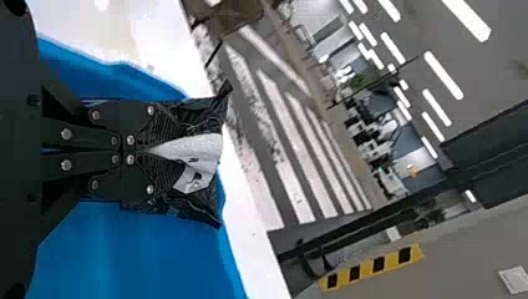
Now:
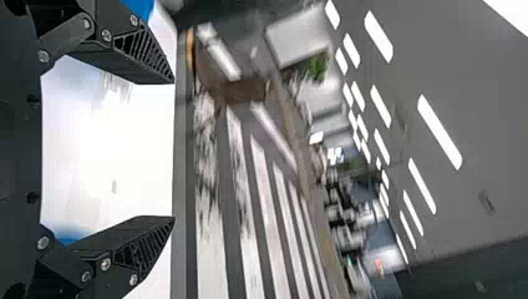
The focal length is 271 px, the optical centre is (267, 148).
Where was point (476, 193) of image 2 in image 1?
[507, 63]
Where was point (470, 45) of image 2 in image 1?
out of view
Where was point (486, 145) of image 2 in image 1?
out of view
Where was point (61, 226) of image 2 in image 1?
hidden
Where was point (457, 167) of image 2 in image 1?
[483, 39]
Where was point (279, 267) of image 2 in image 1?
[318, 185]
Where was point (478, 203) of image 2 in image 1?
[510, 73]
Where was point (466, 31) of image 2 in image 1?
out of view
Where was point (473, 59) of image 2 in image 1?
out of view
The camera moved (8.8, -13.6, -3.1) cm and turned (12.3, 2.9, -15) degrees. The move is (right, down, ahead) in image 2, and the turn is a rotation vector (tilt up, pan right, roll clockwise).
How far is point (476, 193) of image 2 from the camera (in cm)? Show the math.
In image 1: (507, 63)
Lens distortion: small
With the camera's turn undone = (507, 63) rotated by (-12.3, -2.9, 15) degrees = (485, 184)
Parallax in x = 485 − 476 = 9 px, too small to triangulate
Depth ≈ 348.9 cm
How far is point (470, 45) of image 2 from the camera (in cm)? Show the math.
In image 1: out of view, so can't triangulate
Depth ≈ 269.0 cm
